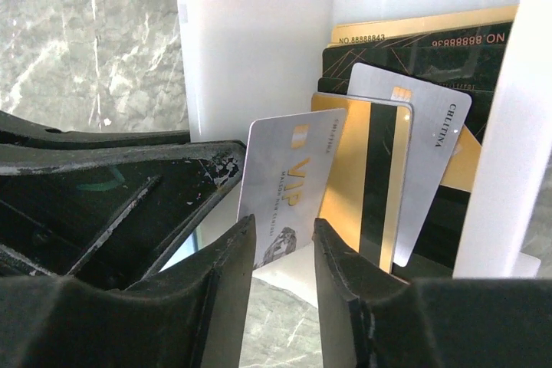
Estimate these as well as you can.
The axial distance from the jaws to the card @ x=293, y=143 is 21 millimetres.
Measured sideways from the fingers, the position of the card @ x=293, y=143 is 5 millimetres right.
